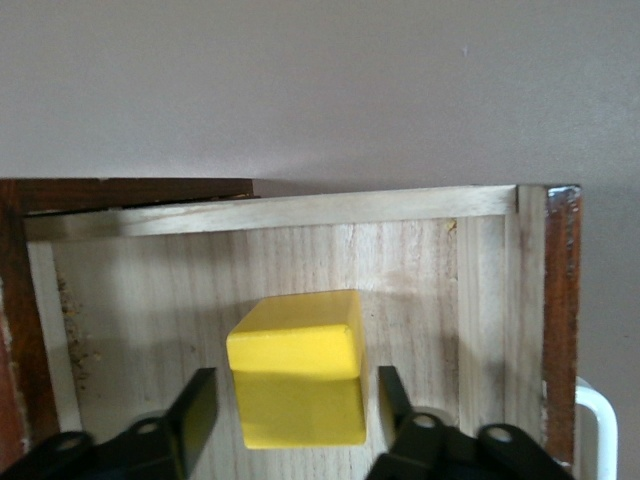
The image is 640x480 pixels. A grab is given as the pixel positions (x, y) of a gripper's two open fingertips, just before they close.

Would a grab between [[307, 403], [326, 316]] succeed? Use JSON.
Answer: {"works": false, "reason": "too_narrow"}

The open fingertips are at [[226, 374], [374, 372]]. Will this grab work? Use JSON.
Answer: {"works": true}

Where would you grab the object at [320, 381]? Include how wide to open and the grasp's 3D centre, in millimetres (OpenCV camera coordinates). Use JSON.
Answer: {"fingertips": [[218, 370], [379, 349]], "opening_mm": 71, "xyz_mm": [-10, 52, 170]}

